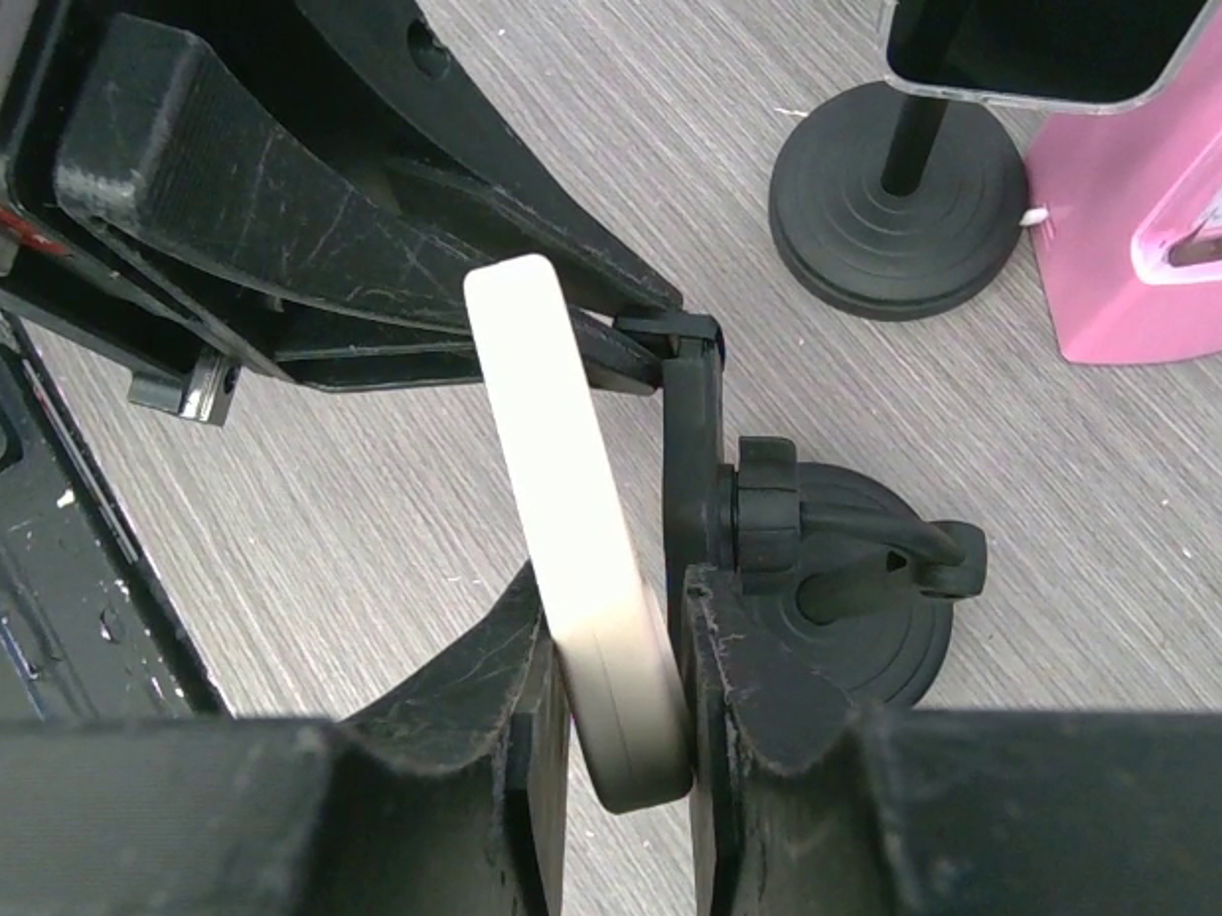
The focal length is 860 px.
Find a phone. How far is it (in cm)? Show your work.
Location: (1045, 54)
Edge pixels: (885, 56), (1183, 56)
Span in pixels = 1183 − 885 = 298 px
True span ≈ 7.2 cm
Distance = focal length × true span ÷ span in pixels = 860 × 7.2 ÷ 298 = 20.8 cm
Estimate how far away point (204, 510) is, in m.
0.402
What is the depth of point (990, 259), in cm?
36.3
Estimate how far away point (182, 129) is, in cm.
9.5
